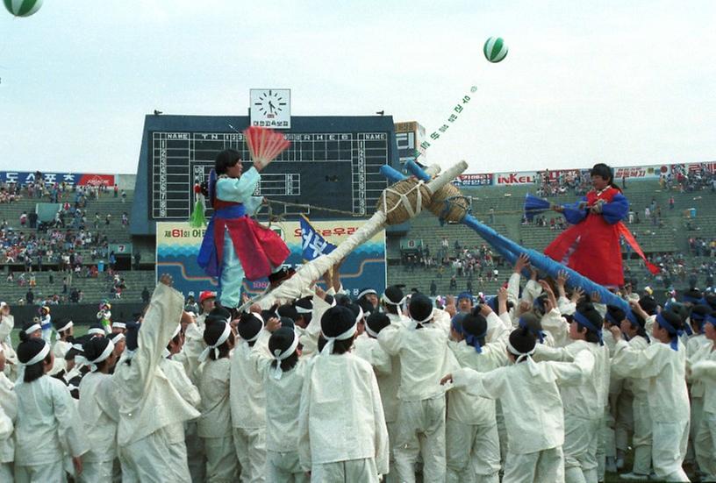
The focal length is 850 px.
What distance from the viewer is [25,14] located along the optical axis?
9500 millimetres

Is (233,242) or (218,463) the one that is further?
(233,242)

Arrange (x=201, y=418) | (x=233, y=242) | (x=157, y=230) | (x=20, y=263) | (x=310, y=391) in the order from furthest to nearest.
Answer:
1. (x=20, y=263)
2. (x=157, y=230)
3. (x=233, y=242)
4. (x=201, y=418)
5. (x=310, y=391)

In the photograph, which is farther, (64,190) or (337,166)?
(64,190)

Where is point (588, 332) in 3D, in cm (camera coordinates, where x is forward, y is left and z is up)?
(641, -174, -69)

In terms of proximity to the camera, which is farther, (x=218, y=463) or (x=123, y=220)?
(x=123, y=220)

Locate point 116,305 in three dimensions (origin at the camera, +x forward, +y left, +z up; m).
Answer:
(27.92, 7.94, -2.10)

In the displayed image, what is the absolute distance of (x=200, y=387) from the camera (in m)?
6.41

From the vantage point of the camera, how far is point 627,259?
105 ft

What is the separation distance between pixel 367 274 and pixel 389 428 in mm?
19213

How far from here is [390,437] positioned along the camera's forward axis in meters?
6.65

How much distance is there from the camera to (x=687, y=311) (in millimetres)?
7609

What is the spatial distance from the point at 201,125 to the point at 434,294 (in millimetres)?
10020

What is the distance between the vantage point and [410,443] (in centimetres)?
639

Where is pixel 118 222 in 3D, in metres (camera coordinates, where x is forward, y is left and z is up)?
(37.34, 10.50, 0.85)

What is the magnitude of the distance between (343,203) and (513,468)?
20.9 meters

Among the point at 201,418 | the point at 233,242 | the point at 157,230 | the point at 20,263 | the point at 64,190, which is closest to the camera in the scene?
the point at 201,418

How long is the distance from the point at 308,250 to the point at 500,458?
23.4 ft

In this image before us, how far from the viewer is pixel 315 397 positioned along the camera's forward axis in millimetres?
5008

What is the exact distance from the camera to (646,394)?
22.7 feet

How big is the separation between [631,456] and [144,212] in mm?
24006

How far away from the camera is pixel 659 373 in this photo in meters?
6.45

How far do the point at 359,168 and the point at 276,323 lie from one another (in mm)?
20397
